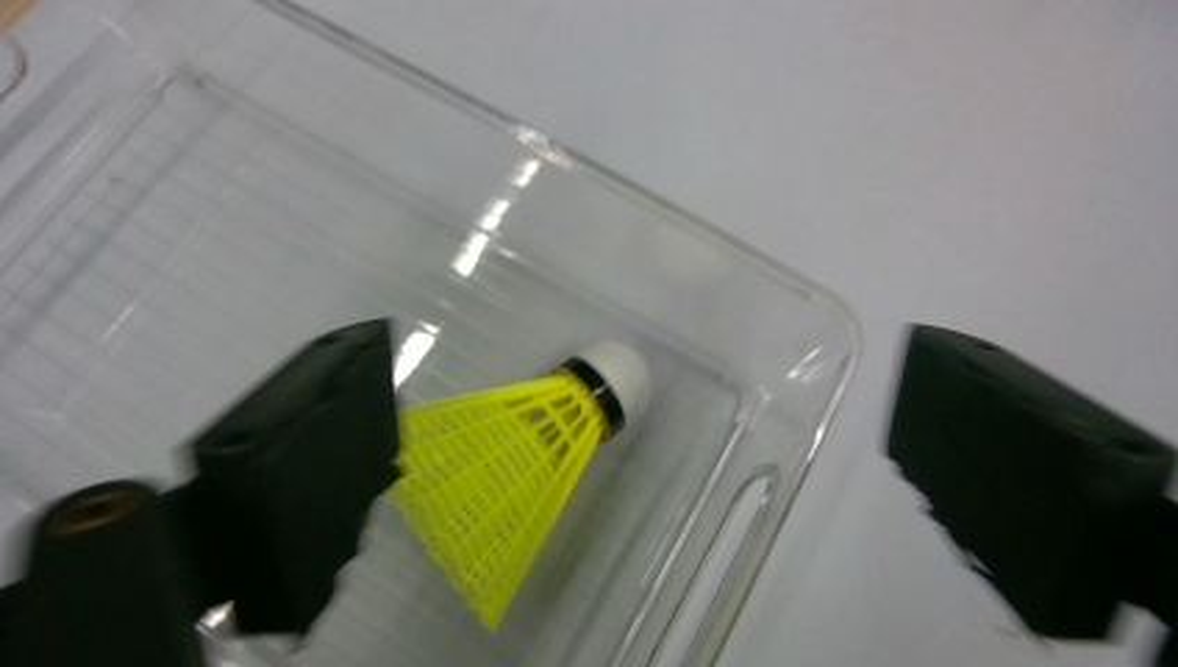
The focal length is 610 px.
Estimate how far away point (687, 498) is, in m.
0.192
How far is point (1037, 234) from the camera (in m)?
0.216
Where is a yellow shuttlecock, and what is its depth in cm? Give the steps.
Pixel: (501, 443)
Edge pixels: (433, 403), (567, 493)
Apparent size = √((567 − 433)² + (493 − 403)²) = 161 px
True size ≈ 4.4 cm
Depth = focal length × true size ÷ apparent size = 610 × 4.4 ÷ 161 = 16.7 cm
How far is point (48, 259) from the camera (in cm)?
21.2
